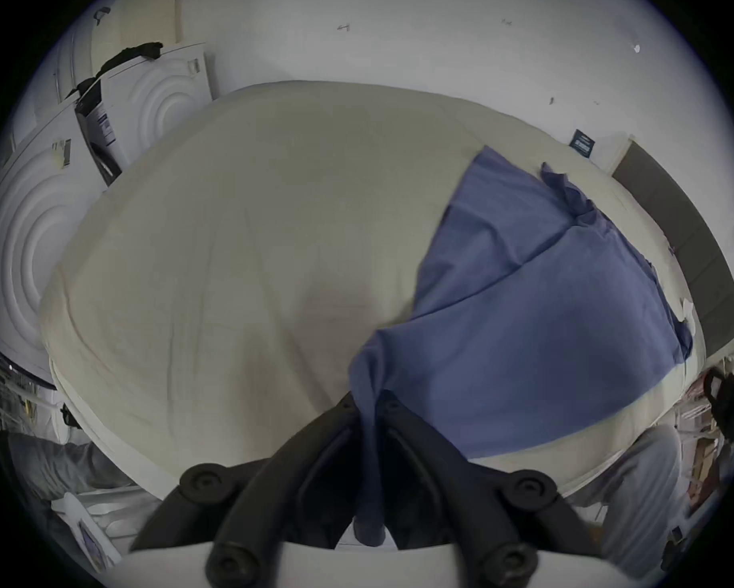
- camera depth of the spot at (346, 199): 0.199 metres
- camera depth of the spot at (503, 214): 0.205 metres
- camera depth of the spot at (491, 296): 0.148 metres
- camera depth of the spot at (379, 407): 0.088 metres
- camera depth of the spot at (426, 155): 0.261 metres
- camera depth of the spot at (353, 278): 0.155 metres
